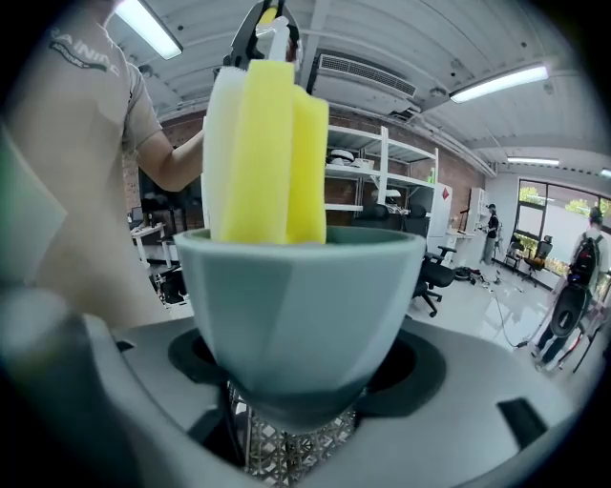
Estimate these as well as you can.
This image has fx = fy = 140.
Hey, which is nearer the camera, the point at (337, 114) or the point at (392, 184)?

the point at (337, 114)

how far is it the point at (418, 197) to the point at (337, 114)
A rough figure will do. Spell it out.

six feet

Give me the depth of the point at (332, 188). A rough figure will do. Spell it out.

seven feet

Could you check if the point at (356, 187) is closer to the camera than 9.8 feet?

yes

